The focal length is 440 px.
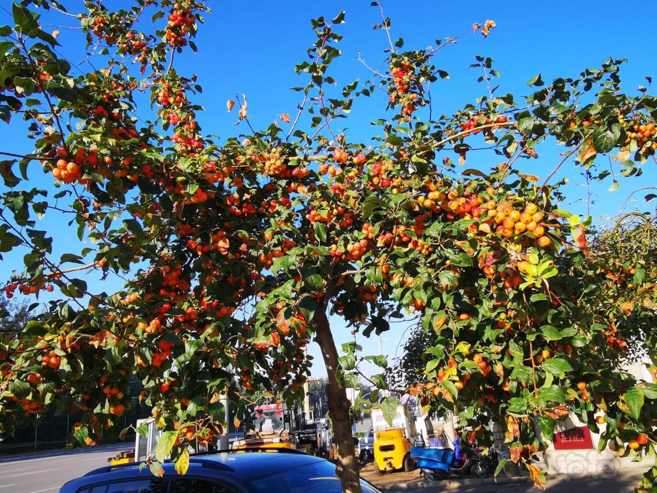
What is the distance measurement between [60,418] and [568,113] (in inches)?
1651

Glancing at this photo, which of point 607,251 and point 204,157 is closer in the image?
point 204,157

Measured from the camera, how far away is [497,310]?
214 cm

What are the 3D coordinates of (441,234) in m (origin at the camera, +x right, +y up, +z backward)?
(0.62, 0.07, -2.41)

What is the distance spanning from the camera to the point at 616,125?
1.96 m

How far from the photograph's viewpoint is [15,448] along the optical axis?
28.8 m

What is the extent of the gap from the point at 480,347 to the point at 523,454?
0.51m

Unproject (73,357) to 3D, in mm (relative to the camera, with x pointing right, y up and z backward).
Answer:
(-1349, -590, -2342)

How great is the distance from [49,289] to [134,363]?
1.20m

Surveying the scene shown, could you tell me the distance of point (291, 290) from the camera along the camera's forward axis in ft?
7.06

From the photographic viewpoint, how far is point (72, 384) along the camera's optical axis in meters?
2.35

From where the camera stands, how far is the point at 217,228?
2.70m

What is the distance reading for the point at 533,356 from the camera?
2.07m

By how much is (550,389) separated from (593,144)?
1093 millimetres

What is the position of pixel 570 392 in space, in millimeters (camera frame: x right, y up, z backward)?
(1000, -603, -1826)

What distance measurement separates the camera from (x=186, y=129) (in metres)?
3.62

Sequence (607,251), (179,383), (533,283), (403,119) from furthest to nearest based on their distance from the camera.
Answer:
(607,251) > (403,119) > (179,383) > (533,283)

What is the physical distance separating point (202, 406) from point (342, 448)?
1.39 metres

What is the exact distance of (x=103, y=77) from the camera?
323 cm

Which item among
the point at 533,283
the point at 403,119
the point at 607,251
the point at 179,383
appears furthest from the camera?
the point at 607,251

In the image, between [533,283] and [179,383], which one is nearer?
[533,283]

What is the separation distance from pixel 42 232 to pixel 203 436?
118 cm

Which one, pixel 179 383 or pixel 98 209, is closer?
pixel 179 383
